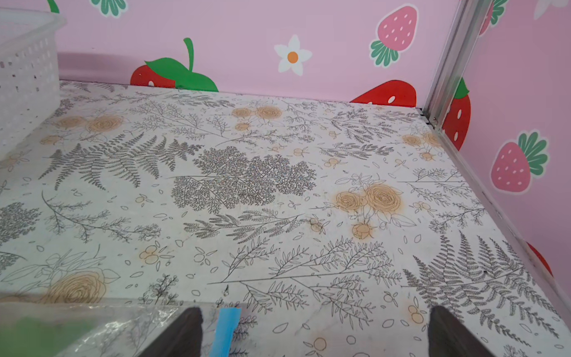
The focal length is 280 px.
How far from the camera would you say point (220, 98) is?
0.463 m

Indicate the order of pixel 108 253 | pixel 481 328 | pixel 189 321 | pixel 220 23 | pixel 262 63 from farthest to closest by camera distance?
pixel 262 63 > pixel 220 23 > pixel 108 253 > pixel 481 328 > pixel 189 321

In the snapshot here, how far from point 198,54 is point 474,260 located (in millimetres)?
482

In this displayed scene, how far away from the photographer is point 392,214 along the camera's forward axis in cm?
28.7

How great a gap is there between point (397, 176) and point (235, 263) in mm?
214

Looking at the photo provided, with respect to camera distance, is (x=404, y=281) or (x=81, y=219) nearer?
(x=404, y=281)

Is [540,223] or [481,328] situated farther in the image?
[540,223]

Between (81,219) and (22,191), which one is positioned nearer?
(81,219)

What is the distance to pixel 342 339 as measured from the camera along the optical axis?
201mm

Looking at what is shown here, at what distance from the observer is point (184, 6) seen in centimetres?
44.2

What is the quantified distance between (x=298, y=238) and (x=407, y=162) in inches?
7.48

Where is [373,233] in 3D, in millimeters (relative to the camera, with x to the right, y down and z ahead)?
(87, 50, 270)

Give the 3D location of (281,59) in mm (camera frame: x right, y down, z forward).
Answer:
(-5, -195, 480)

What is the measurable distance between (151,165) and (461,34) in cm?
48.9

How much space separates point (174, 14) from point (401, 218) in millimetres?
440

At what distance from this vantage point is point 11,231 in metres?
0.263

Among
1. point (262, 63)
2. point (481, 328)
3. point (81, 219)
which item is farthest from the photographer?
point (262, 63)

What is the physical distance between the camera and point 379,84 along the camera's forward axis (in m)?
0.499

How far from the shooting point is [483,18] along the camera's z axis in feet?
1.286

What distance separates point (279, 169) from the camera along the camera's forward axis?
33.7 cm

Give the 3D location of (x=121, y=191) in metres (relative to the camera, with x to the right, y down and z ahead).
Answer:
(-0.162, 0.012, 0.300)

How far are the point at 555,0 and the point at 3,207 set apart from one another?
0.595 m

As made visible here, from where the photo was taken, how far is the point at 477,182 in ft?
1.313
